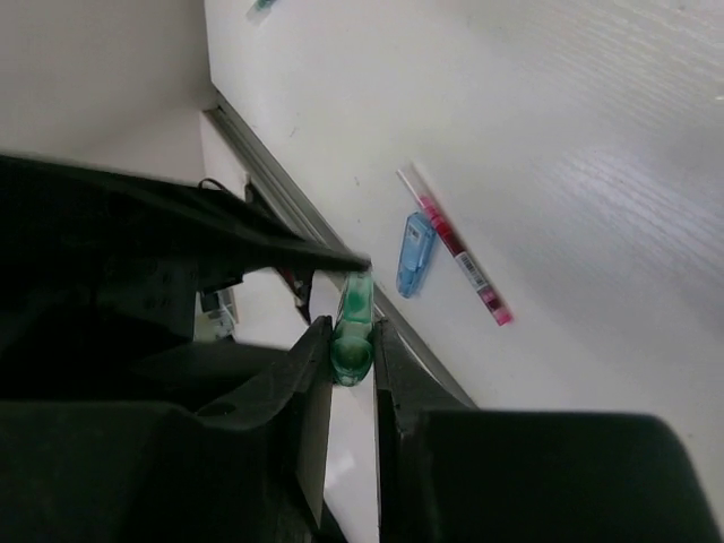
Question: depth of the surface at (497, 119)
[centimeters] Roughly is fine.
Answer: The camera is 26 cm from the surface at (497, 119).

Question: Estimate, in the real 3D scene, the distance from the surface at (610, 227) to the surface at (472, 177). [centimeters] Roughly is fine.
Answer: Somewhere around 10 cm.

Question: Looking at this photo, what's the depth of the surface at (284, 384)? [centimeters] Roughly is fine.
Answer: It's 9 cm away.

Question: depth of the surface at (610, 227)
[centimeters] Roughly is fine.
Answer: 23 cm from the camera.

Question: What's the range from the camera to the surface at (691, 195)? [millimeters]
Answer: Depth: 192 mm.

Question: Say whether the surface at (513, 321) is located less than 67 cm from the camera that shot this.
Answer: yes

